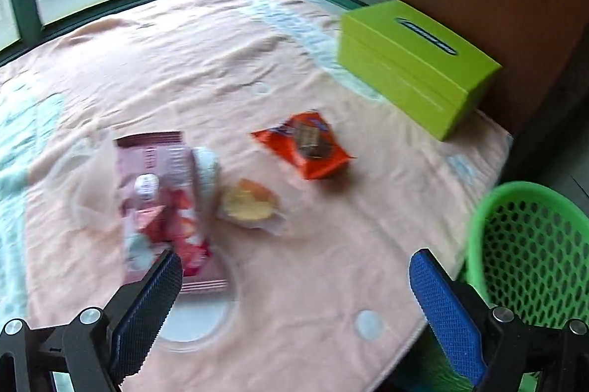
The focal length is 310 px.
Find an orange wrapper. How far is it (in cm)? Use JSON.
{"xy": [304, 140], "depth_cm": 29.2}
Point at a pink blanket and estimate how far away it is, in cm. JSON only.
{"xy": [215, 64], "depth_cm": 40.4}
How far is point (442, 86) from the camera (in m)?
0.325
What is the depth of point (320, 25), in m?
0.541
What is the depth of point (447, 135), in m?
0.370
